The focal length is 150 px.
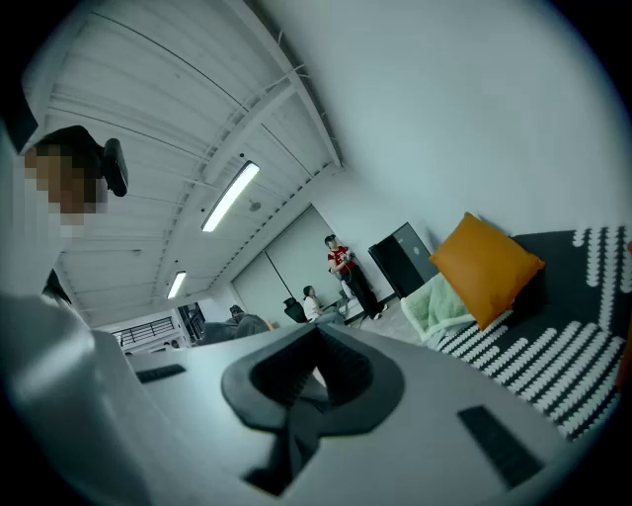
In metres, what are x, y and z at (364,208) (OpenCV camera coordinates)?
(0.752, -0.676, 2.318)

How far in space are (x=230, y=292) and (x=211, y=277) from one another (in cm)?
65.4

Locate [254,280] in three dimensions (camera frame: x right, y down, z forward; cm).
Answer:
(-148.1, 70.0, 330.6)

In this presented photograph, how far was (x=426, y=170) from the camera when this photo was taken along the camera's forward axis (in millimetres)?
780

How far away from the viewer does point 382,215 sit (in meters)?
2.20

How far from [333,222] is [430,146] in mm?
1980

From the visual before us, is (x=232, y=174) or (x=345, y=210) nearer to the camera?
(x=232, y=174)

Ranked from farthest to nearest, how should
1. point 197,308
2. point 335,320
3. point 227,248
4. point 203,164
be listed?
point 197,308
point 227,248
point 335,320
point 203,164

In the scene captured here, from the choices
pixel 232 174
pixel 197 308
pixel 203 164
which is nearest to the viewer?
pixel 203 164

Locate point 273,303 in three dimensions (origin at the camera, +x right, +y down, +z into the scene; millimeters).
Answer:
(-992, 1187, 3137)

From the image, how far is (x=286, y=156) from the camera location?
1850 millimetres

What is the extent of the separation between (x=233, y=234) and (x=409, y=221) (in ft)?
9.54

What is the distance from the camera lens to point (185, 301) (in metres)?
3.08

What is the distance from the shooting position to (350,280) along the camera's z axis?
220.0 centimetres

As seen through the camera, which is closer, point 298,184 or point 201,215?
point 201,215

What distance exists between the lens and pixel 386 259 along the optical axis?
47.14 inches

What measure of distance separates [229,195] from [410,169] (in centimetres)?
169.2

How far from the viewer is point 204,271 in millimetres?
3015

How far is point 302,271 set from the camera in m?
2.91

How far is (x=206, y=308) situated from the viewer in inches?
153.53

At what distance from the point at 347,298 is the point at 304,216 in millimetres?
1718

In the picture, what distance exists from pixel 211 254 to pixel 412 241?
3.34 m

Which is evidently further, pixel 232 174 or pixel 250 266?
pixel 250 266
